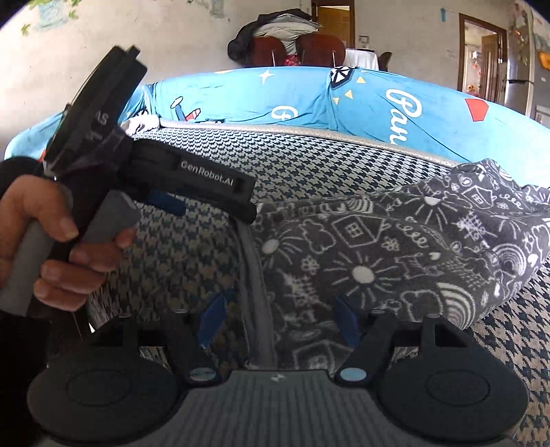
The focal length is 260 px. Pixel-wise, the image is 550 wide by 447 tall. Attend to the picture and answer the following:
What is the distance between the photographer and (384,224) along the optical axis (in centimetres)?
22.0

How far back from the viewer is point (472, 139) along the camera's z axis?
0.39 meters

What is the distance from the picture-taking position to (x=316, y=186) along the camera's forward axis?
1.177 ft

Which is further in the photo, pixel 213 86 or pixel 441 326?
pixel 213 86

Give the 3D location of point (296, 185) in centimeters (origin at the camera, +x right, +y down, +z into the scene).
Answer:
(2.8, -7.7, 36.2)

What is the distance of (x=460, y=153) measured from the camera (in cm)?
41.6

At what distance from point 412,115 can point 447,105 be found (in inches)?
3.40

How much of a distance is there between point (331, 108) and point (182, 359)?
23.15 inches

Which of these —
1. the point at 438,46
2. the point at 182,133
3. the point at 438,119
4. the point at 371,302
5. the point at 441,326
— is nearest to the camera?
the point at 441,326

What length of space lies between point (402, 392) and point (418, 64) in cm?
430.0

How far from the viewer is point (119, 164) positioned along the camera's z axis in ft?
0.41

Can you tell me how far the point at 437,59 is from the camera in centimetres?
252.7

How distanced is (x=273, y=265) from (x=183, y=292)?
0.08m

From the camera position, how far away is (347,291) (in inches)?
6.73

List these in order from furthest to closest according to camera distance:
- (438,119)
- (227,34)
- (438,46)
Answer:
(438,46)
(227,34)
(438,119)

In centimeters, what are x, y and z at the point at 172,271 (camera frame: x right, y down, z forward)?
(-10.0, 3.0, 22.9)

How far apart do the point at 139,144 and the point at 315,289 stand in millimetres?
147

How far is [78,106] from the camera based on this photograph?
9.0 cm

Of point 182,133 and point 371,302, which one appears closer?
point 371,302

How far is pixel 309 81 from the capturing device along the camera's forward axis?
528 mm

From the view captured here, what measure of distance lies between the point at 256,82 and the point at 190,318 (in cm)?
67.3

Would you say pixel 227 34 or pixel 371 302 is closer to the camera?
pixel 371 302

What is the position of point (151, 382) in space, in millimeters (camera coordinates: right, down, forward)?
(-30, 34, 49)
